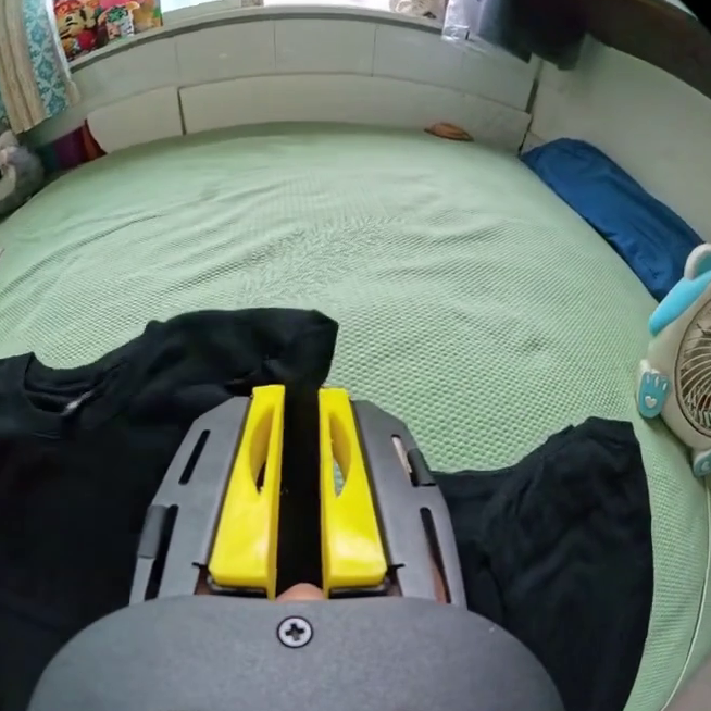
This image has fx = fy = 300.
Question: Can you see whether point column 412, row 158 or point column 508, row 486 is farther from the camera?
Answer: point column 412, row 158

Question: which is deeper point column 311, row 128 or point column 540, row 488
Answer: point column 311, row 128

Question: How far does the camera sit from point column 419, row 233, in m?
Answer: about 0.492 m

